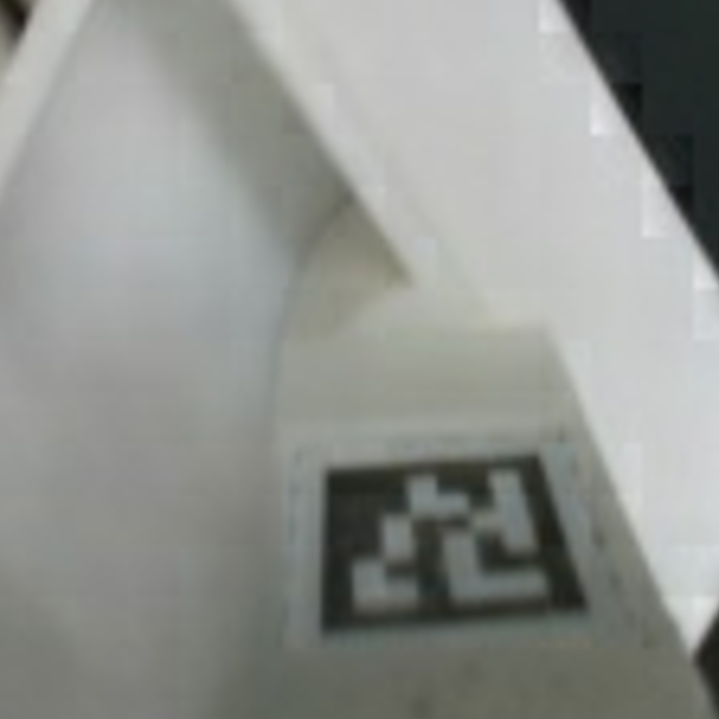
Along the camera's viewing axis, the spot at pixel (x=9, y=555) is 153 millimeters out.
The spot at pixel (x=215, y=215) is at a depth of 145 millimeters.
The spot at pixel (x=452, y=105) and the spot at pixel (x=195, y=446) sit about 55 millimeters from each other.
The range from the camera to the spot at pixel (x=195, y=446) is 152 millimeters.
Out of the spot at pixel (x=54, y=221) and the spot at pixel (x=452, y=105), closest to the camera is the spot at pixel (x=452, y=105).
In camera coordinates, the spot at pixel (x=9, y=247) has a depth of 143 millimeters.
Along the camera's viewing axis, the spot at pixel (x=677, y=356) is 125 millimeters out.
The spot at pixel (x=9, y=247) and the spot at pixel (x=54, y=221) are 7 millimeters apart.
